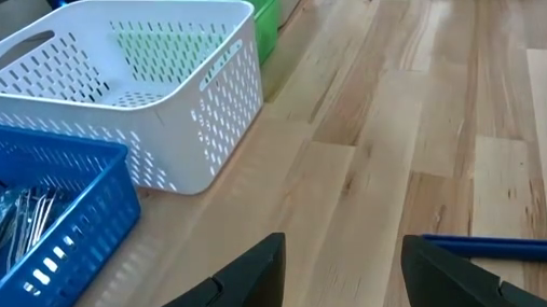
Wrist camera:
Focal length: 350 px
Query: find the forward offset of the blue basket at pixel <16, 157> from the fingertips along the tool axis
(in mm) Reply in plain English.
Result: To be level with the blue basket at pixel <16, 157>, the gripper must still advance 162 mm.
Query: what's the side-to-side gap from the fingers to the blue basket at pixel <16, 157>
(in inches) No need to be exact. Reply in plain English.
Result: Taken left-right from the claw, the blue basket at pixel <16, 157> is located 9 in to the left.
